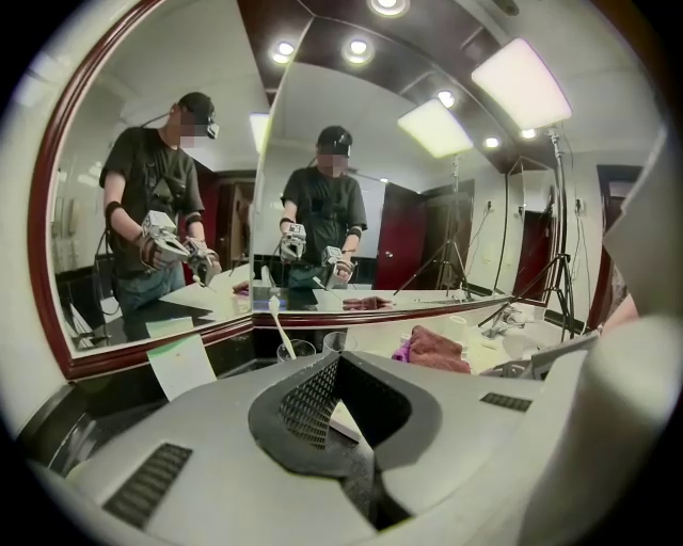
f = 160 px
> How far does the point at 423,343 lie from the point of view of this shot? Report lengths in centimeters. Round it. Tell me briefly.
I'd say 31 centimetres.
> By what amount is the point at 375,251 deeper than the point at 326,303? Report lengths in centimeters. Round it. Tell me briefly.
Just about 114 centimetres.
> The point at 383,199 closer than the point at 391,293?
no
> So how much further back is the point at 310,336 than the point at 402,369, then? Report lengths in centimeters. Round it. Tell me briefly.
by 31 centimetres
